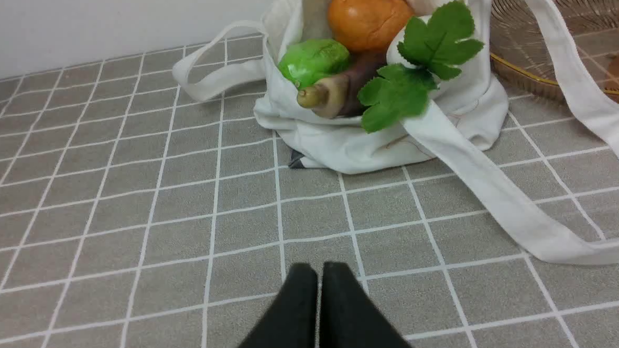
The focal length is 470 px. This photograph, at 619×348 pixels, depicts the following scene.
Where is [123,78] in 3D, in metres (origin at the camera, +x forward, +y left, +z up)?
(0.509, 0.198, 0.102)

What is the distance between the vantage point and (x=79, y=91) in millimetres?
501

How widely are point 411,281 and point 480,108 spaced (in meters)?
0.155

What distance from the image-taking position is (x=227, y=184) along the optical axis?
356 millimetres

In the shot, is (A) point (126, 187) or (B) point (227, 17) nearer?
(A) point (126, 187)

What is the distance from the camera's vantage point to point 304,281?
10.2 centimetres

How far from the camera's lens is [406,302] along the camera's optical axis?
0.262 meters

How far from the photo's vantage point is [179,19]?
535 millimetres

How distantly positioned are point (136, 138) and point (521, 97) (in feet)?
1.080

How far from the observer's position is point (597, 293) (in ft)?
0.823

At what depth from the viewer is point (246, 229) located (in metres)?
0.319

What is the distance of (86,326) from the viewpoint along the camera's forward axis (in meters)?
0.277

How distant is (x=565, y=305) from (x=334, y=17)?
274 mm

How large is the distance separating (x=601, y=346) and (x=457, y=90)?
0.192m

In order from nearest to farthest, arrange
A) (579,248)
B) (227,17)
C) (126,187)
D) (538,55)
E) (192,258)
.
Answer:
(579,248), (192,258), (126,187), (538,55), (227,17)

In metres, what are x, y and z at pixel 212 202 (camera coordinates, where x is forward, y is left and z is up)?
(0.343, 0.071, -0.021)

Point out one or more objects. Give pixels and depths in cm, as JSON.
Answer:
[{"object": "bag", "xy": [338, 143], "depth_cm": 34.1}]

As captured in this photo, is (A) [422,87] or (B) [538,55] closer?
(A) [422,87]
